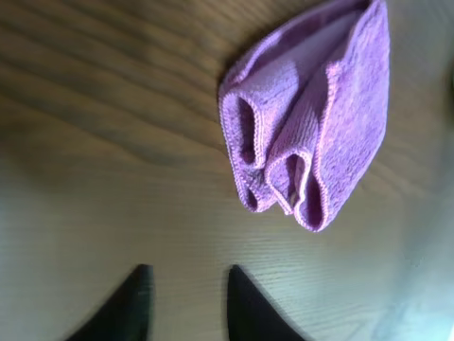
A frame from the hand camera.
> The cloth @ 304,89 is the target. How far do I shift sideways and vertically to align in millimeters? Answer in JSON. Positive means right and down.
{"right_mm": 68, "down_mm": -37}
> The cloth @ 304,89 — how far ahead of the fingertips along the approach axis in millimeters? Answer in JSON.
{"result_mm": 107}
